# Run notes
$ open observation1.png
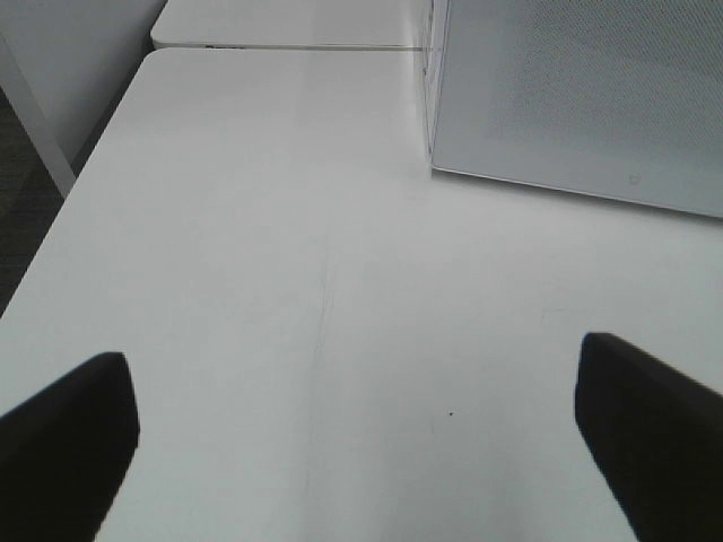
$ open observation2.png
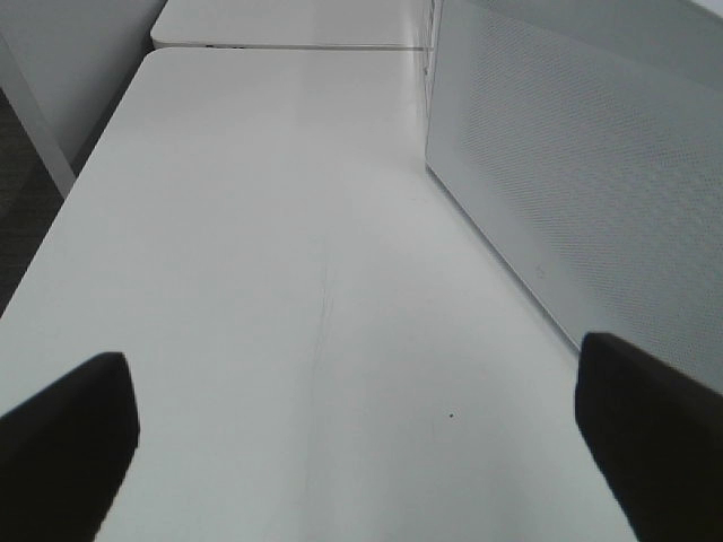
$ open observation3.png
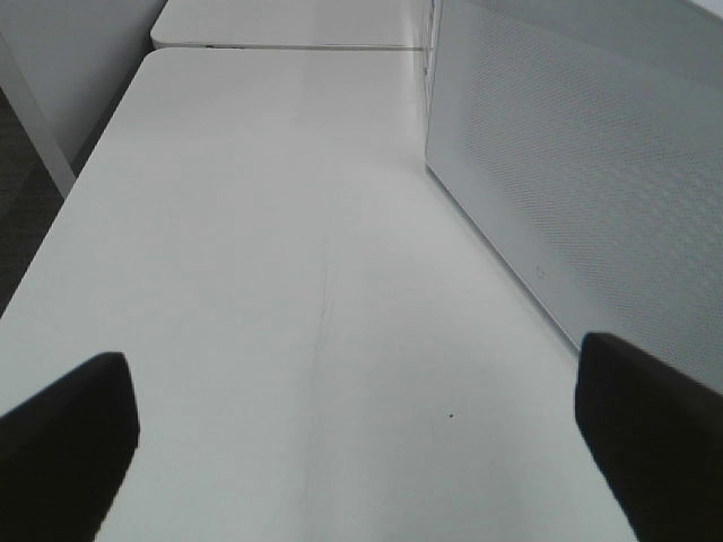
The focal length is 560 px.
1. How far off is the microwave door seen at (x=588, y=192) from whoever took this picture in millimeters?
346 millimetres.
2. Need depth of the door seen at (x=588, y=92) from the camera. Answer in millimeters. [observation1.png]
465 millimetres.
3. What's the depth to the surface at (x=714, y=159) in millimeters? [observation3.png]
259 millimetres.
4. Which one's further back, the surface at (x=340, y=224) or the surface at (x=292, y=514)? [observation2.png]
The surface at (x=340, y=224).
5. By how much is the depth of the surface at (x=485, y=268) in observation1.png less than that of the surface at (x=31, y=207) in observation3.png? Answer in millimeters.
1094 millimetres.
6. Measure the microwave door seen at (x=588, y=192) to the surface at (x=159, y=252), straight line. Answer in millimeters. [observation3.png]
348 millimetres.
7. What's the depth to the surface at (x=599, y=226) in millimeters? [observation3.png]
347 millimetres.
